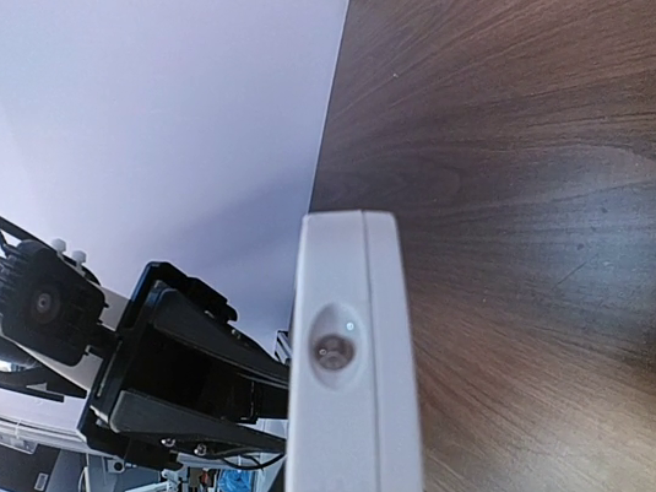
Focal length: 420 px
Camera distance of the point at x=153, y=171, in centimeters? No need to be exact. 70 cm
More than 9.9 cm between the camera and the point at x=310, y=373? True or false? False
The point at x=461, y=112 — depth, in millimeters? 322 mm
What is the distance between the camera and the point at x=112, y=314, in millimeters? 206 mm
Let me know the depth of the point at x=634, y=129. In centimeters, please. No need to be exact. 17 cm
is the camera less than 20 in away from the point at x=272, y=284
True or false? False
